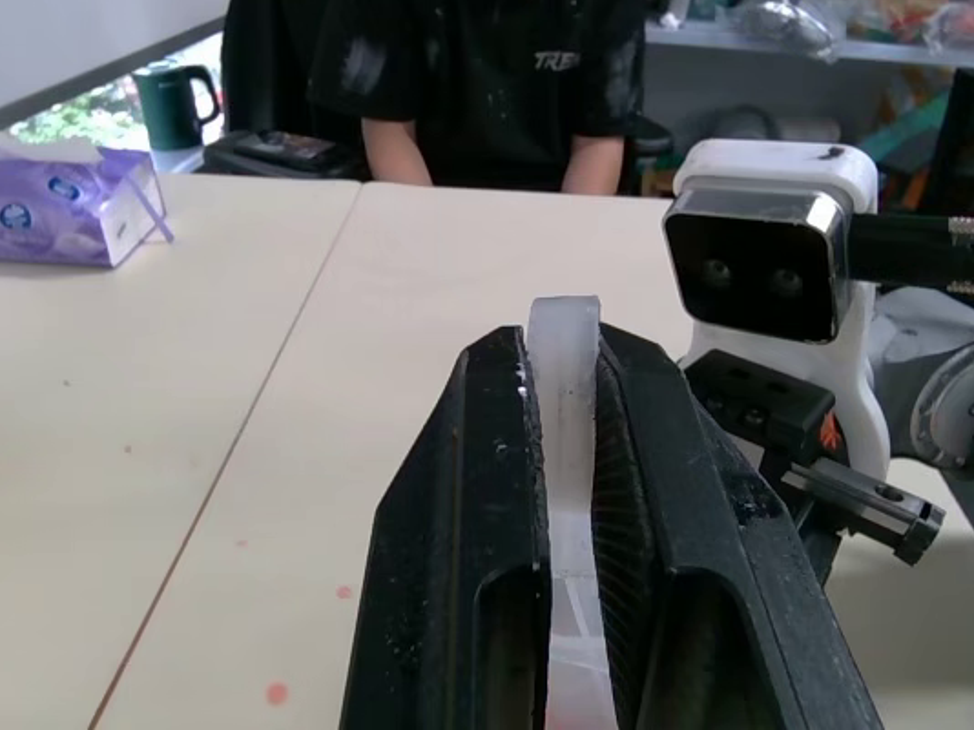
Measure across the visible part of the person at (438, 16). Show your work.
Actual span ≈ 40.3 cm
Edges: (326, 10), (645, 29)
Span in the image = √((645 − 326)² + (29 − 10)²) = 320 px
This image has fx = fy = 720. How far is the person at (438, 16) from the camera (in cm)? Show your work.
Depth = focal length × actual span ÷ span in the image = 720 × 40.3 ÷ 320 = 90.7 cm
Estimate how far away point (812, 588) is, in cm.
6.0
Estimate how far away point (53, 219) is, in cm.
50.7
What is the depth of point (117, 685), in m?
0.28
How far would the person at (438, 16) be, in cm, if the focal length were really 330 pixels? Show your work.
Depth = focal length × actual span ÷ span in the image = 330 × 40.3 ÷ 320 = 41.6 cm
